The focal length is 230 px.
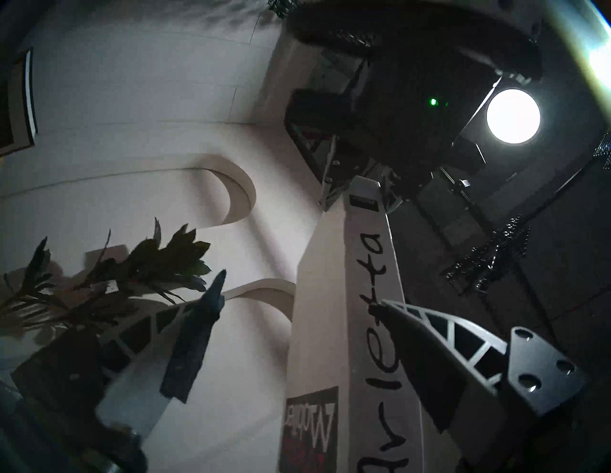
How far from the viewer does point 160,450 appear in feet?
3.148

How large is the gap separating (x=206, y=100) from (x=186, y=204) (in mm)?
1022

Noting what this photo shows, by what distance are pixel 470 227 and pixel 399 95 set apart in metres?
3.778

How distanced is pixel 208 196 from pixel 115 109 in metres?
1.078

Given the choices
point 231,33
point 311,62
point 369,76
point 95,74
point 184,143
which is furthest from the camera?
point 311,62

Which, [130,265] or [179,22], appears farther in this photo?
[179,22]

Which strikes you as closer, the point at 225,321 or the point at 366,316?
the point at 366,316

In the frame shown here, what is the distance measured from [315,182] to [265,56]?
1301mm

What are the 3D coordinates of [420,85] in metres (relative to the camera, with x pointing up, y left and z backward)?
(0.077, -0.060, -0.105)

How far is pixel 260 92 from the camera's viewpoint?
2.213 metres

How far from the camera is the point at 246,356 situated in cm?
147.0

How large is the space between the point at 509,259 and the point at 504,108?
4.691 ft

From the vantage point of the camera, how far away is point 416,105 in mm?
114

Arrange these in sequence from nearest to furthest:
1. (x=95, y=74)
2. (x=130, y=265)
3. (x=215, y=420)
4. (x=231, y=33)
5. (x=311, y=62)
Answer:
1. (x=130, y=265)
2. (x=215, y=420)
3. (x=95, y=74)
4. (x=231, y=33)
5. (x=311, y=62)

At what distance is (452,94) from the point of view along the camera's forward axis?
104 mm

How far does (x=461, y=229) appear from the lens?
3.173 m

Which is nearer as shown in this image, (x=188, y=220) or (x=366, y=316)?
(x=366, y=316)

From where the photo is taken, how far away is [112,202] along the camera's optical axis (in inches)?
62.27

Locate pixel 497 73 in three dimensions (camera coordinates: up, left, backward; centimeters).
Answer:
(8.1, -9.7, -8.9)

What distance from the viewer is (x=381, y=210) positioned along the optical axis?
19.2cm

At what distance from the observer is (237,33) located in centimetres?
161.5

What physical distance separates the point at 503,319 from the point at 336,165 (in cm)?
408.7

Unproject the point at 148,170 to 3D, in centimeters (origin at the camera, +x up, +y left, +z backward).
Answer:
(58.1, 132.8, -187.2)
